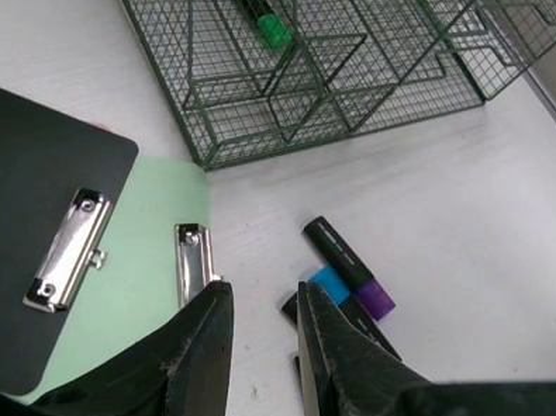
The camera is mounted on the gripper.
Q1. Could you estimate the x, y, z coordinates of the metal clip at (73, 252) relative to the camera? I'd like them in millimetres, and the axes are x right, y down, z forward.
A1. (-154, 15, 402)

